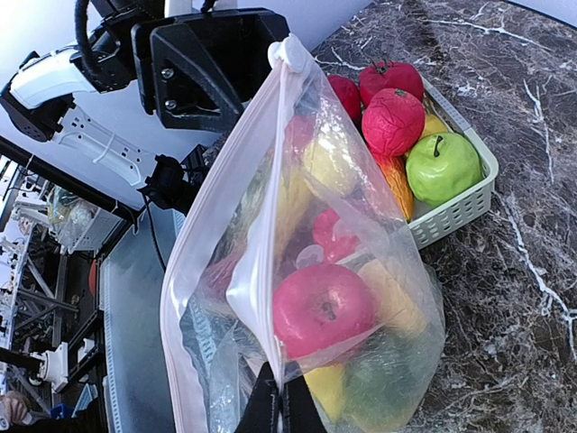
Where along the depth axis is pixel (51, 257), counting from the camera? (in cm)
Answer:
307.1 centimeters
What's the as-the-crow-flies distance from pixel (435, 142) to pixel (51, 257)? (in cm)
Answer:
412.5 centimeters
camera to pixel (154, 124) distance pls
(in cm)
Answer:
70.5 centimeters
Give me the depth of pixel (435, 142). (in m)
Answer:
0.262 meters
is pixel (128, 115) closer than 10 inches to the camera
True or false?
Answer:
false
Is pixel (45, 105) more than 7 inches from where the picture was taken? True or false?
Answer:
true
